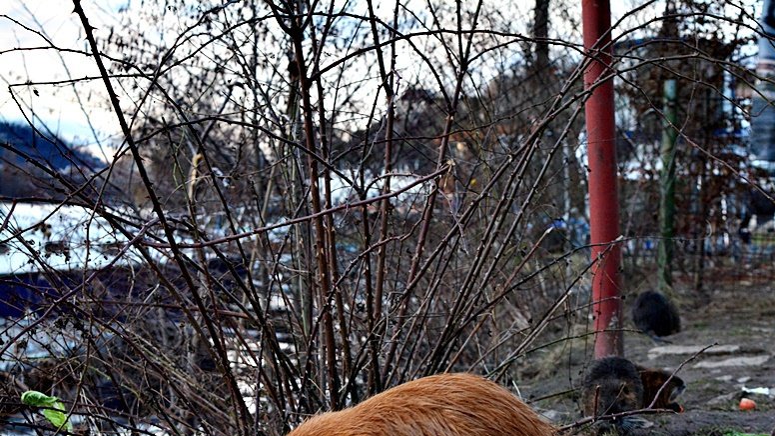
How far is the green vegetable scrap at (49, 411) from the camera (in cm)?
346.3
